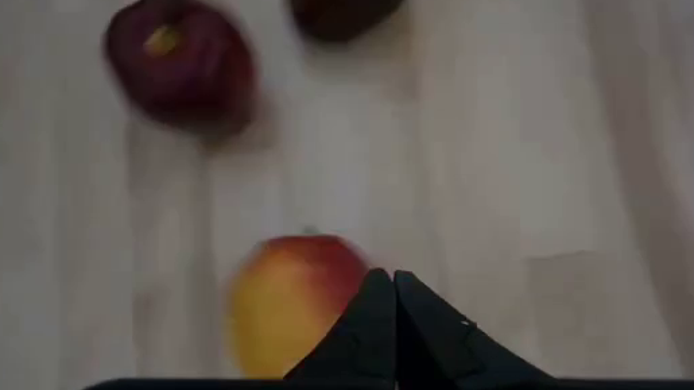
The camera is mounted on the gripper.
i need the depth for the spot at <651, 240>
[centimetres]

24.9 cm.

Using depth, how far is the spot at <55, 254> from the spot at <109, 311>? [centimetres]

5.0 cm.

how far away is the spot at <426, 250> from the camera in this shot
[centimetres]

25.5 cm.

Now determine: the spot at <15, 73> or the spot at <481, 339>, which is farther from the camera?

The spot at <15, 73>.

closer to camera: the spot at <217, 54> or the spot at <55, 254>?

The spot at <217, 54>.

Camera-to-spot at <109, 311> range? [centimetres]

25.8 cm.

